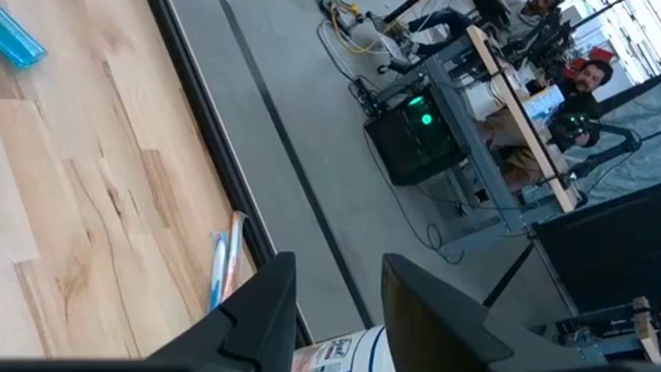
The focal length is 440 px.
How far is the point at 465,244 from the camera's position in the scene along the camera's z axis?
3223mm

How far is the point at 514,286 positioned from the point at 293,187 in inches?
106.73

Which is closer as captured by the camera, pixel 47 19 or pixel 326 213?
pixel 47 19

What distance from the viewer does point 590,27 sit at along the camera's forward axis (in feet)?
12.111

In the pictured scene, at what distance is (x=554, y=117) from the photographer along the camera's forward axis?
3119 millimetres

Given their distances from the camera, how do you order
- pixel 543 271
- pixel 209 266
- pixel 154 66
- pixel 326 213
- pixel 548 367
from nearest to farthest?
pixel 548 367
pixel 209 266
pixel 154 66
pixel 326 213
pixel 543 271

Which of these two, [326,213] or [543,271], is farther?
[543,271]

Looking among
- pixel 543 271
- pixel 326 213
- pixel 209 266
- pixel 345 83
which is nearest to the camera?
pixel 209 266

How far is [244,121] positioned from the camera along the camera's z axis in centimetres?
211.8

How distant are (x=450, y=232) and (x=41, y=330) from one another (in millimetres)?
3345

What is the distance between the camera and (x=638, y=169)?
4885 mm

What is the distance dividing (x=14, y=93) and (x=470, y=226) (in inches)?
136.62

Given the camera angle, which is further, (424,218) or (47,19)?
(424,218)

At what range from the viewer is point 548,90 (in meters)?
2.863

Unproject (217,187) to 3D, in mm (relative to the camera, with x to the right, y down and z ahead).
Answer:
(-138, 2, 529)

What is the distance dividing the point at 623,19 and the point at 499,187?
1.832 meters

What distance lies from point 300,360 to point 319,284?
5.530 feet

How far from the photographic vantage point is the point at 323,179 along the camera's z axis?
2.441 meters

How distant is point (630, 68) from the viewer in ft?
11.968

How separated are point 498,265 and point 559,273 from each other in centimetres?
168.8

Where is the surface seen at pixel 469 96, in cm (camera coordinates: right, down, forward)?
(100.9, -65.6, 332.7)

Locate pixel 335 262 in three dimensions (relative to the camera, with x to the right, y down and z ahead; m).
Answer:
(0.023, 0.379, 2.197)

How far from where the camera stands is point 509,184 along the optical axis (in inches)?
130.06
